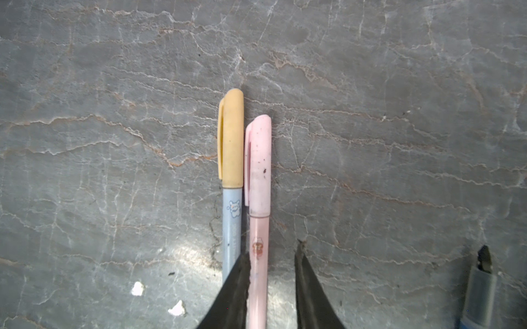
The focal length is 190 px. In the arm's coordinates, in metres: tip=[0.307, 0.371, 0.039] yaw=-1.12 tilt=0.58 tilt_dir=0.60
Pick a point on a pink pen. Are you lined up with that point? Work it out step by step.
Pink pen: pixel (258, 242)
Spot straight below the gripper: (270, 251)
Gap right in the image ~ -0.007 m
Gap up in the image ~ 0.006 m
Image right, in the arm's axes = (cos(yaw), sin(yaw)) = (cos(-1.12), sin(-1.12)) = (0.436, -0.900)
Image up, in the arm's axes = (-sin(yaw), cos(yaw)) = (0.900, 0.436)
Move = gap right * image right + gap up * image up = -0.007 * (0.436, -0.900) + 0.006 * (0.900, 0.436) = (0.002, 0.009) m
Target = tip + move = (0.307, 0.371) + (0.002, 0.009) = (0.309, 0.380) m
Length of the move = sqrt(0.002**2 + 0.009**2) = 0.009 m
Lined up (within 0.02 m)? 0.009 < 0.02, so yes
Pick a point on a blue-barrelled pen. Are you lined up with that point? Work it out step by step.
Blue-barrelled pen: pixel (230, 227)
Spot straight below the gripper: (270, 251)
Gap right in the image ~ -0.024 m
Gap up in the image ~ 0.013 m
Image right, in the arm's axes = (cos(yaw), sin(yaw)) = (cos(-1.12), sin(-1.12)) = (0.436, -0.900)
Image up, in the arm's axes = (-sin(yaw), cos(yaw)) = (0.900, 0.436)
Move = gap right * image right + gap up * image up = -0.024 * (0.436, -0.900) + 0.013 * (0.900, 0.436) = (0.001, 0.027) m
Target = tip + move = (0.307, 0.371) + (0.001, 0.027) = (0.308, 0.398) m
Length of the move = sqrt(0.001**2 + 0.027**2) = 0.027 m
Lined up (within 0.02 m)? 0.027 >= 0.02, so no
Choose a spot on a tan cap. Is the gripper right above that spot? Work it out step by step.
Tan cap: pixel (232, 139)
Spot straight below the gripper: (270, 251)
Gap right in the image ~ -0.024 m
Gap up in the image ~ 0.064 m
Image right, in the arm's axes = (cos(yaw), sin(yaw)) = (cos(-1.12), sin(-1.12)) = (0.436, -0.900)
Image up, in the arm's axes = (-sin(yaw), cos(yaw)) = (0.900, 0.436)
Move = gap right * image right + gap up * image up = -0.024 * (0.436, -0.900) + 0.064 * (0.900, 0.436) = (0.047, 0.050) m
Target = tip + move = (0.307, 0.371) + (0.047, 0.050) = (0.354, 0.421) m
Length of the move = sqrt(0.047**2 + 0.050**2) = 0.069 m
Lined up (within 0.02 m)? 0.069 >= 0.02, so no
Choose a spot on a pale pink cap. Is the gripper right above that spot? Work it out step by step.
Pale pink cap: pixel (258, 165)
Spot straight below the gripper: (270, 251)
Gap right in the image ~ -0.007 m
Gap up in the image ~ 0.048 m
Image right, in the arm's axes = (cos(yaw), sin(yaw)) = (cos(-1.12), sin(-1.12)) = (0.436, -0.900)
Image up, in the arm's axes = (-sin(yaw), cos(yaw)) = (0.900, 0.436)
Move = gap right * image right + gap up * image up = -0.007 * (0.436, -0.900) + 0.048 * (0.900, 0.436) = (0.040, 0.027) m
Target = tip + move = (0.307, 0.371) + (0.040, 0.027) = (0.347, 0.398) m
Length of the move = sqrt(0.040**2 + 0.027**2) = 0.048 m
Lined up (within 0.02 m)? 0.048 >= 0.02, so no
